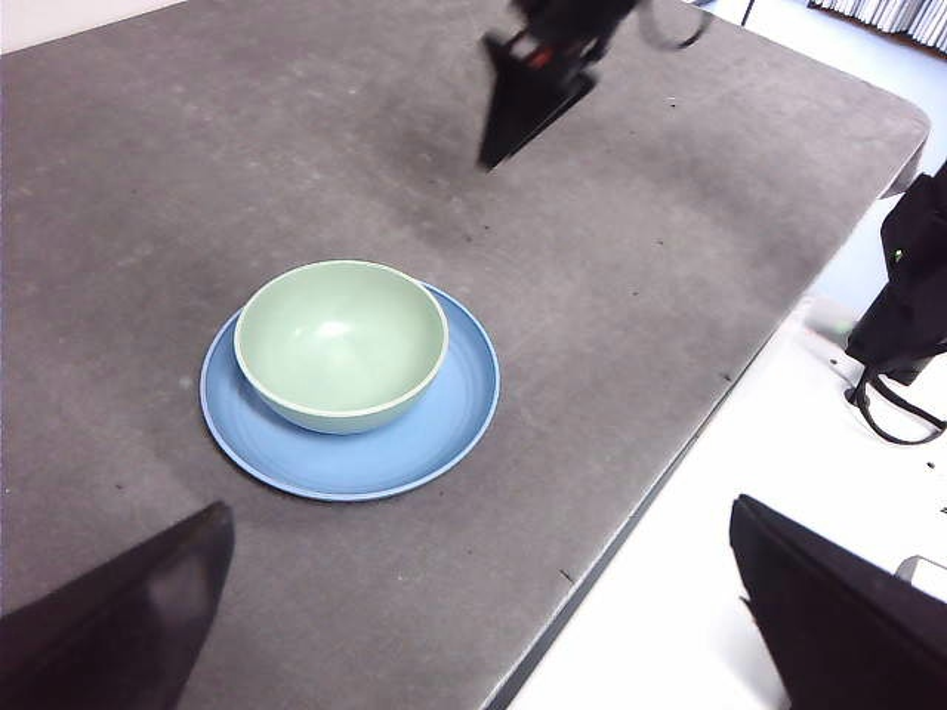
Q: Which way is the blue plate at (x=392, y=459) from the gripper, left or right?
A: Left
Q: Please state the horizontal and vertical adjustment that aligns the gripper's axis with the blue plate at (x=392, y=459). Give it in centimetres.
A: Left 6.3 cm, down 15.3 cm
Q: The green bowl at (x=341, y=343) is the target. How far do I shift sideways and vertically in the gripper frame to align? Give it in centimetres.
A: Left 10.9 cm, down 9.7 cm
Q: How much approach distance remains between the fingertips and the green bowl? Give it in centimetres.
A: 37.0 cm
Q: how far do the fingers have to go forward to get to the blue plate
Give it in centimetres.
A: 29.4 cm
